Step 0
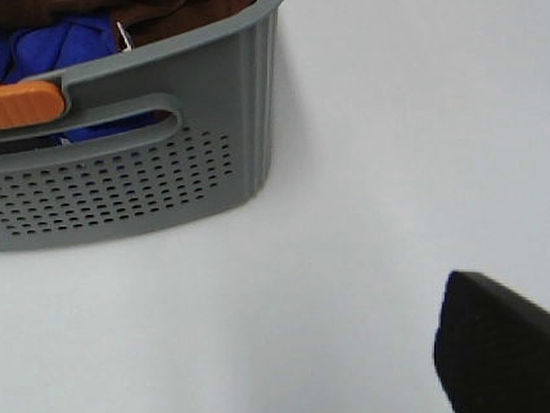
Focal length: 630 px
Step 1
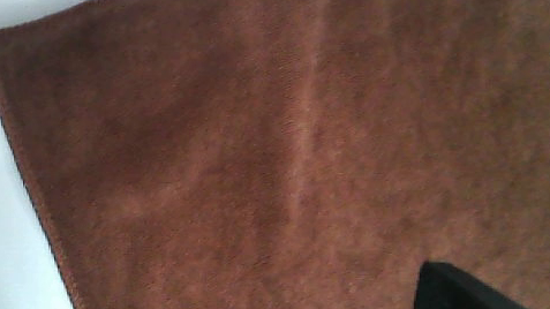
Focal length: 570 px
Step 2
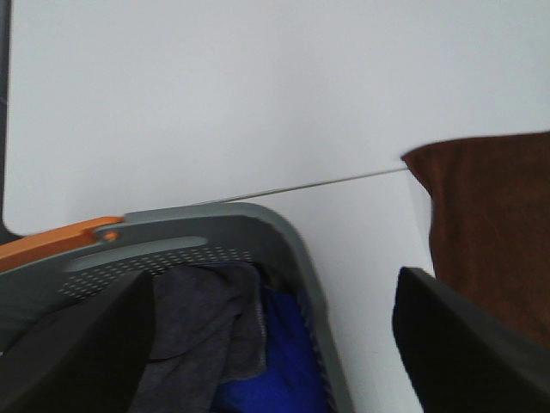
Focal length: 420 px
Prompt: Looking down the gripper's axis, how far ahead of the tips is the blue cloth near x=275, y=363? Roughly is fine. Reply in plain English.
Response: The gripper's remaining advance to be level with the blue cloth near x=275, y=363 is 199 mm.

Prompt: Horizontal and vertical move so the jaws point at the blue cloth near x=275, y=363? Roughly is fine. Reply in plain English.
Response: Aiming the tool tip at the blue cloth near x=275, y=363 without moving forward requires 5 mm to the right and 209 mm down.

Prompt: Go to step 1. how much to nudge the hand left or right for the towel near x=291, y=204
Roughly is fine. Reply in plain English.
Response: Laterally, the towel near x=291, y=204 lies away from the gripper tips by 45 mm to the right.

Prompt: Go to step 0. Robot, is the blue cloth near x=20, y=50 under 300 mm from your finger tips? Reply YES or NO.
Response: NO

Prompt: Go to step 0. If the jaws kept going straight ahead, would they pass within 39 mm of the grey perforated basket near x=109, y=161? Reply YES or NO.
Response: NO

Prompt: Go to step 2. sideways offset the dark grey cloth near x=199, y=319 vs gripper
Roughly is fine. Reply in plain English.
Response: Measured left/right from the fingertips, the dark grey cloth near x=199, y=319 sits 64 mm to the left.

